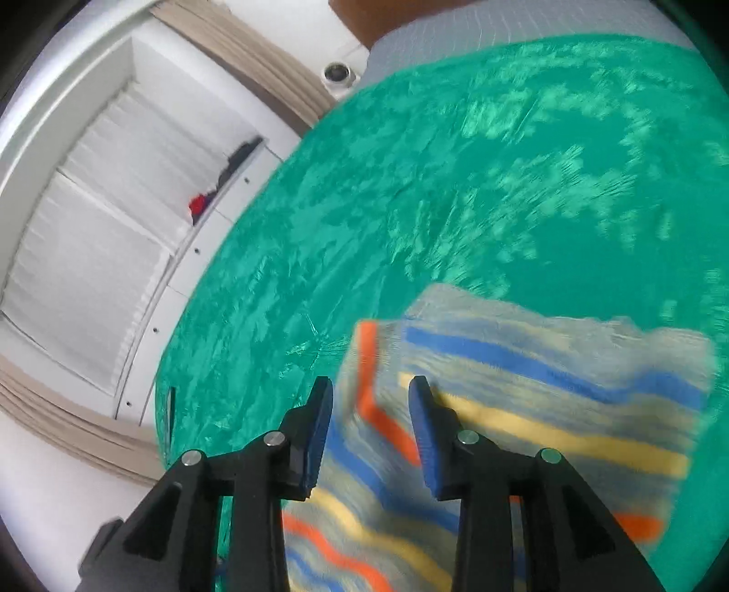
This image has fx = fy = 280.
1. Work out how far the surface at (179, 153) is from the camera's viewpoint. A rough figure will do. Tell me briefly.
The surface at (179, 153) sits about 1.66m away.
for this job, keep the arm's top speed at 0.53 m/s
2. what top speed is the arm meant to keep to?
0.53 m/s
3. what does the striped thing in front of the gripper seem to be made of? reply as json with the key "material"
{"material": "fabric"}
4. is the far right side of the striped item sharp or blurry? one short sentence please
it looks blurry.
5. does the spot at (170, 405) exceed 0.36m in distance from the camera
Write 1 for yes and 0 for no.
1
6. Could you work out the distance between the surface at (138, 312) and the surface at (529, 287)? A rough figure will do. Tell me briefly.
Just about 2.72m.
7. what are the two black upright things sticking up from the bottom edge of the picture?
the gripper's fingers
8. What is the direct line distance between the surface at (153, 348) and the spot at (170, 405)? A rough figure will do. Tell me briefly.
About 1.55m apart.
